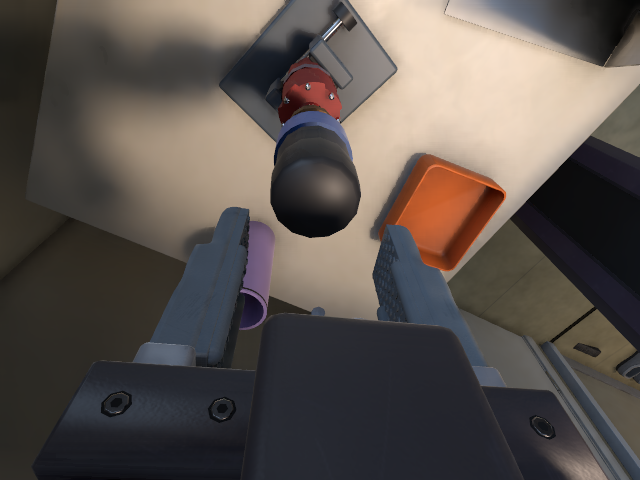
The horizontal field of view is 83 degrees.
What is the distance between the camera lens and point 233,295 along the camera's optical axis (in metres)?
0.105

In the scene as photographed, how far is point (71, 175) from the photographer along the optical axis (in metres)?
0.439

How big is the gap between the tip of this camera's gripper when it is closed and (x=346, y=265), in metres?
0.375

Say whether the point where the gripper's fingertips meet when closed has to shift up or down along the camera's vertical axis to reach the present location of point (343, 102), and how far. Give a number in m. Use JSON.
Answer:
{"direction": "up", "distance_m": 0.151}

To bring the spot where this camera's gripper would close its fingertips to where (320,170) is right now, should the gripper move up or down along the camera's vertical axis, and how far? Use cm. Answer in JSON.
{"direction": "up", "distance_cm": 2.7}

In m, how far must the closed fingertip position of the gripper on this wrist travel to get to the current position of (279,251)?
0.357

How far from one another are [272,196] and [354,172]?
33 mm

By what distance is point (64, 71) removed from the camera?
1.237 ft

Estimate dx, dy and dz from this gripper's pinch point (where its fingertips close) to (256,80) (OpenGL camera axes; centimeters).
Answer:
(-6.4, 16.8, -21.7)

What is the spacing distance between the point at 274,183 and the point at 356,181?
0.031 m

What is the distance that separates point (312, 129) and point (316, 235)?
49mm

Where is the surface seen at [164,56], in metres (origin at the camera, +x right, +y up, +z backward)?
(-0.161, 0.190, -0.373)

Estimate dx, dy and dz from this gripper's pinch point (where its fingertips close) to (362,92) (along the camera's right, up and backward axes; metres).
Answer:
(0.048, 0.159, -0.228)

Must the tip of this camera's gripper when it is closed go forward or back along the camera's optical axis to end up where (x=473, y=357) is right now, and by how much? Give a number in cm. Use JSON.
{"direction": "back", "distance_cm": 6.3}

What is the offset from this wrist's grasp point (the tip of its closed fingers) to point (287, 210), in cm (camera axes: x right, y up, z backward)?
(-1.0, 1.3, 2.2)

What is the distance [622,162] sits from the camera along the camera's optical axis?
0.691 metres

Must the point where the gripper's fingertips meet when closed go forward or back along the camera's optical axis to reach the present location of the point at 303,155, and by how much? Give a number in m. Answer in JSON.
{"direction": "back", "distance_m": 0.027}

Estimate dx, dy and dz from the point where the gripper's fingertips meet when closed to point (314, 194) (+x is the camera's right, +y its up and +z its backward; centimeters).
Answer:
(0.0, 1.8, 2.6)

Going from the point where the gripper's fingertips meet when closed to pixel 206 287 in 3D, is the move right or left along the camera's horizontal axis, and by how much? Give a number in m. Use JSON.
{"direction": "left", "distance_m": 0.030}

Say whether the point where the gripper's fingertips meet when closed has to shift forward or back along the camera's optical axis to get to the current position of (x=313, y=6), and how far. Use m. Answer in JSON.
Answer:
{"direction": "forward", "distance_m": 0.184}
